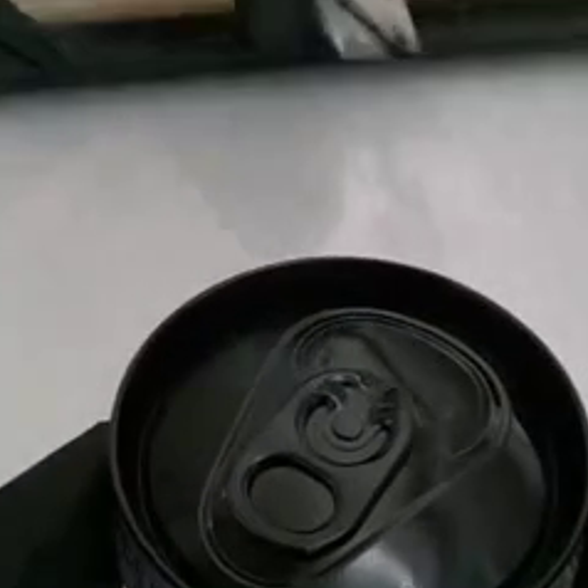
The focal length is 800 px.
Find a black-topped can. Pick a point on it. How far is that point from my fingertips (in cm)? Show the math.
Where the fingertips would meet: at (343, 461), depth ≈ 10.9 cm
Black-topped can: at (357, 470), depth ≈ 8.7 cm
Ahead = object depth − fingertip depth = 8.7 − 10.9 = -2.2 cm
Right of the fingertips ≈ -0.1 cm
Down from the fingertips ≈ -0.3 cm
Total distance = √(ahead² + right² + down²) = √((-2.2)² + (-0.1)² + (-0.3)²) = 2.2 cm
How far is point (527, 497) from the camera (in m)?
0.088
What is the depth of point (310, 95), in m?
0.482
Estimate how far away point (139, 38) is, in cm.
49.4
